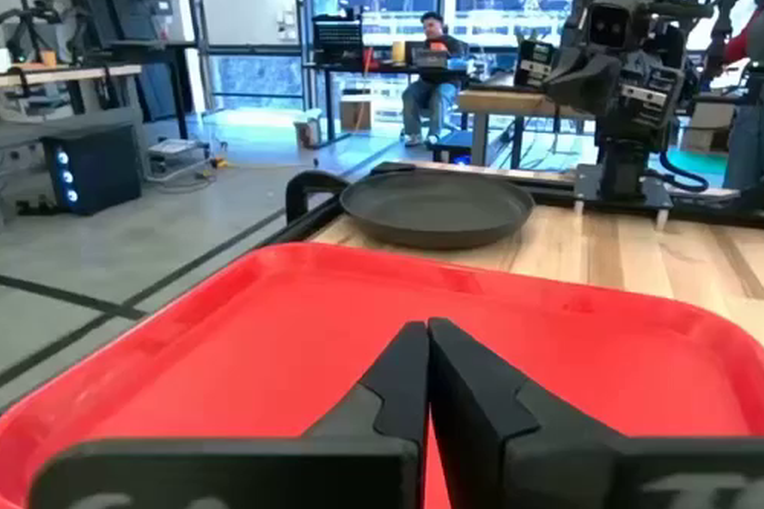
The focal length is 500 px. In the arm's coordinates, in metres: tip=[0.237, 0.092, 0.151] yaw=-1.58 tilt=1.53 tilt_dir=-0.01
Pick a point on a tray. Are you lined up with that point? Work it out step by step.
Tray: at (240, 363)
Where the gripper would land if it went straight down: below the picture
Error right in the picture: about -0.116 m
Error up in the picture: about 0.224 m
Picture right, in the arm's axes = (cos(yaw), sin(yaw)) = (cos(-1.58), sin(-1.58)) = (-0.009, -1.000)
Picture up, in the arm's axes = (-sin(yaw), cos(yaw)) = (1.000, -0.009)
Move = error right * picture right + error up * picture up = -0.116 * (-0.009, -1.000) + 0.224 * (1.000, -0.009) = (0.225, 0.114) m
Target = tip + move = (0.237, 0.092) + (0.225, 0.114) = (0.462, 0.206) m
Distance to move = sqrt(0.225^2 + 0.114^2) = 0.252 m
Lined up (within 0.02 m)? 0.252 >= 0.02, so no
